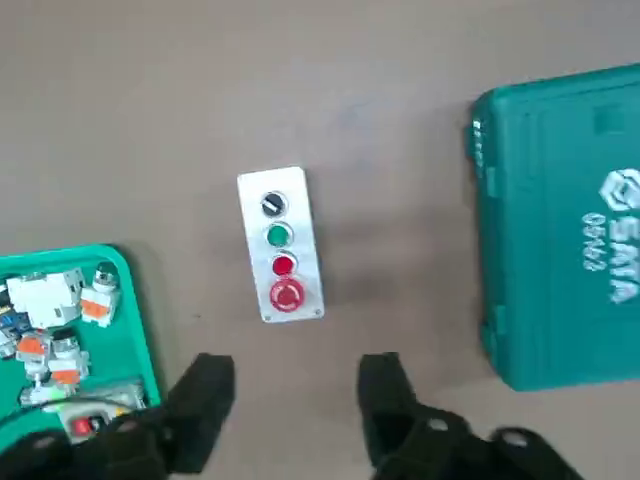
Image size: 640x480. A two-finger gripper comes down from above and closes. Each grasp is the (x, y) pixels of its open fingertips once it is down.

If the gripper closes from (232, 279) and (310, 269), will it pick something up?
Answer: No

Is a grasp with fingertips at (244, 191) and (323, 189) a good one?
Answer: No

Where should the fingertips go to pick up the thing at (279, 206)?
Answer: [[245, 249], [323, 239]]

